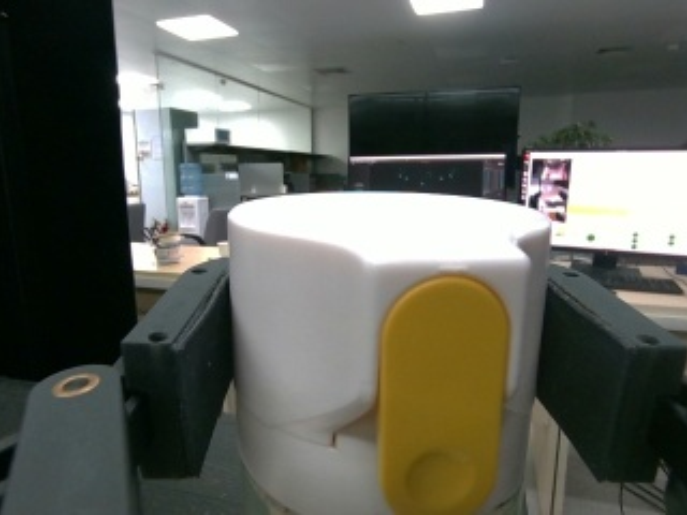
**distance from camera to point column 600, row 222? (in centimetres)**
Roughly 159.8 centimetres from the viewpoint.

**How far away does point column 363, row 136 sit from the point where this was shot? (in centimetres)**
443.9 centimetres.

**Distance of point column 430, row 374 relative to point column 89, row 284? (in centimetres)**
I get 141.8 centimetres.

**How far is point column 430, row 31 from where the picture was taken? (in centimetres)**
That's 437.4 centimetres.

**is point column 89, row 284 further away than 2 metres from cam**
nope

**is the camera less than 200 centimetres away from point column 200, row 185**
nope

